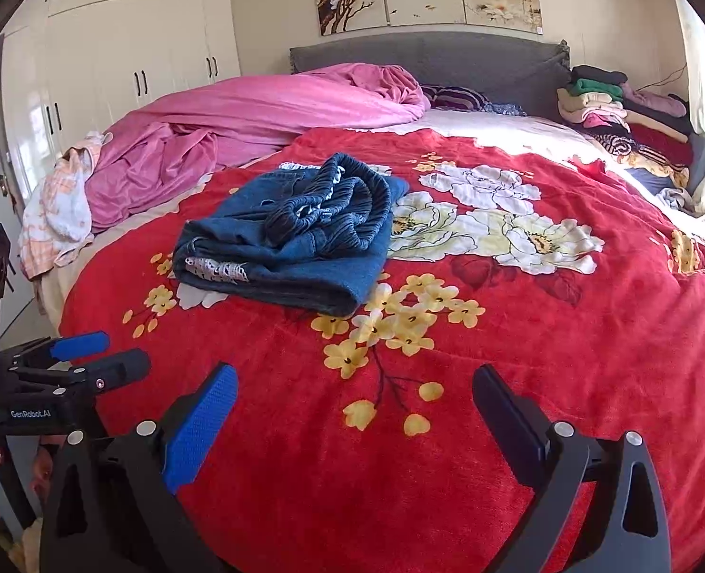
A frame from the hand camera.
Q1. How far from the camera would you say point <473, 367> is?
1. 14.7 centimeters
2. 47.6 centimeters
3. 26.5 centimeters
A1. 1

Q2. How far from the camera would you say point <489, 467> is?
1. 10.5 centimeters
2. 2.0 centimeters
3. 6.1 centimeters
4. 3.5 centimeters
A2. 1

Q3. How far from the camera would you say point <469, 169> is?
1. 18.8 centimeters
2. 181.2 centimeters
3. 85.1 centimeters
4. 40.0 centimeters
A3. 4

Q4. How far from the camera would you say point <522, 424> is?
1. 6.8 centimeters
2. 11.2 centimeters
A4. 1

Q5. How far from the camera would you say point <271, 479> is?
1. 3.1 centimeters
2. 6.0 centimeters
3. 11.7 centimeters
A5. 3

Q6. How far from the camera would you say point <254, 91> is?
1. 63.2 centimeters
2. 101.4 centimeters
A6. 1

